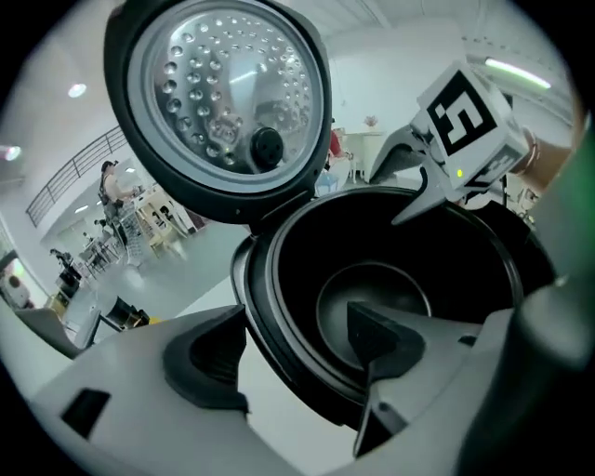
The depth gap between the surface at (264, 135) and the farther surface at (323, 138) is 2.4 in.
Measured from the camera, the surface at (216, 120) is 3.6 in away.
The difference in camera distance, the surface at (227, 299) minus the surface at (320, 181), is -1.9 in.
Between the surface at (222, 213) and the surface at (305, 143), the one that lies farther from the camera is the surface at (305, 143).
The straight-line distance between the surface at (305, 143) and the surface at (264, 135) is 2.9 in.
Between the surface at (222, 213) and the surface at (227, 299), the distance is 11.0 in.
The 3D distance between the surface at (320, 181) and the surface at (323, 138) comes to 6.5 in.
